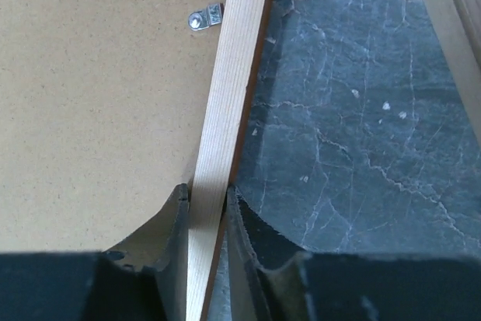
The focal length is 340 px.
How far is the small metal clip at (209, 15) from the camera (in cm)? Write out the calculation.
Actual span ≈ 1.5 cm
Edge pixels: (188, 23), (222, 11)
Apparent span = √((222 - 188)² + (23 - 11)²) = 36 px
Depth = focal length × actual span / apparent span = 340 × 1.5 / 36 = 14.2 cm
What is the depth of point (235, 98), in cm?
13.5
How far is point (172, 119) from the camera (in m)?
0.149
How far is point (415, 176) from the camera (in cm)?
13.8
